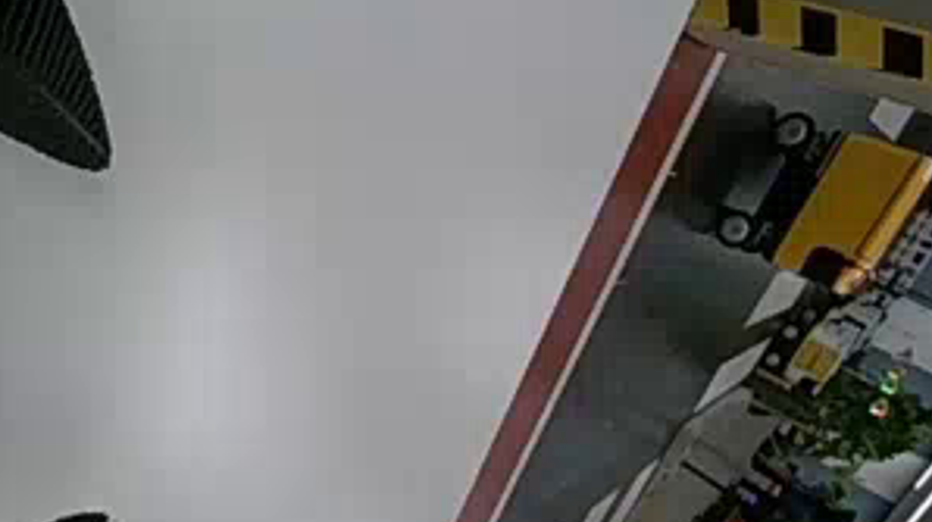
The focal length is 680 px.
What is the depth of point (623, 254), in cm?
289.8
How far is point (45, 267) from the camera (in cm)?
21.6
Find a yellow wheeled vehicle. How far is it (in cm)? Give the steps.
Position in the image: (817, 210)
Opposite edges: (793, 269), (852, 135)
Span in the image = sqrt((852 - 793)**2 + (269 - 135)**2) = 146 px
Actual span ~ 68.8 cm
Depth = focal length * actual span / span in the image = 680 * 68.8 / 146 = 320.4 cm
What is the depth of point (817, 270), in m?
3.353
